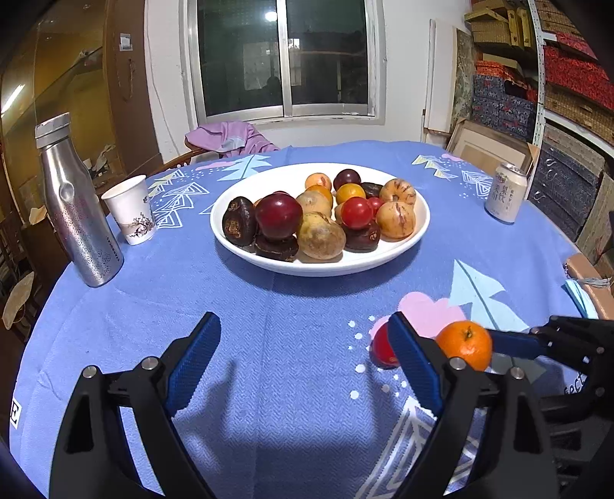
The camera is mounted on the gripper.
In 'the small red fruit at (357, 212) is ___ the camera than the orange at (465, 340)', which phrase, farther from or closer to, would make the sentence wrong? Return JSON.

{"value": "closer to"}

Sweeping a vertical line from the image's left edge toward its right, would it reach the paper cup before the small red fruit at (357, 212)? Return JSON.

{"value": "yes"}

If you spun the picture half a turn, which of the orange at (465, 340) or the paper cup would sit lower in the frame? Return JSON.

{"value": "the paper cup"}

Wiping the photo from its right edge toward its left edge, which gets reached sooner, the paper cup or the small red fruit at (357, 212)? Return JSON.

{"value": "the small red fruit"}

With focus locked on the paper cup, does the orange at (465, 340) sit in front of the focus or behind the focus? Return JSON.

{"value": "in front of the focus"}

